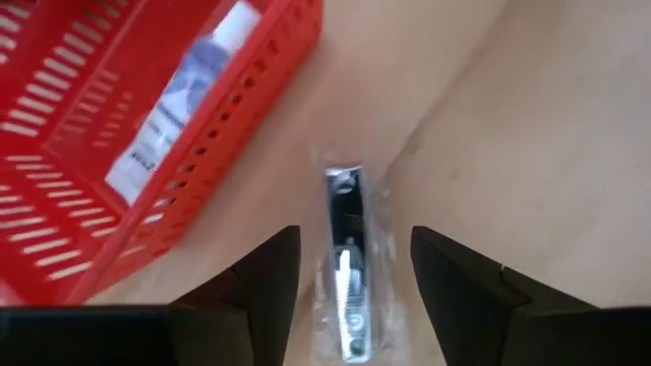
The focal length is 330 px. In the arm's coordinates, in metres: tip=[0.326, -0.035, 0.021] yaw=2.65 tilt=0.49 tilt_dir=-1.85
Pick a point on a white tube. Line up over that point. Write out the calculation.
White tube: pixel (169, 128)
Where the gripper would land: (360, 241)
Error right in the image: about -0.080 m
Error up in the image: about 0.048 m
Image right, in the arm's axes = (cos(yaw), sin(yaw)) = (cos(2.65), sin(2.65)) = (-0.882, 0.472)
Image up, in the arm's axes = (-sin(yaw), cos(yaw)) = (-0.472, -0.882)
Move = error right * image right + error up * image up = -0.080 * (-0.882, 0.472) + 0.048 * (-0.472, -0.882) = (0.048, -0.080) m
Target = tip + move = (0.326, -0.035) + (0.048, -0.080) = (0.374, -0.115) m
Distance to move = sqrt(0.048^2 + (-0.080)^2) = 0.093 m
Lined up before moving (within 0.02 m)? 0.093 >= 0.02, so no
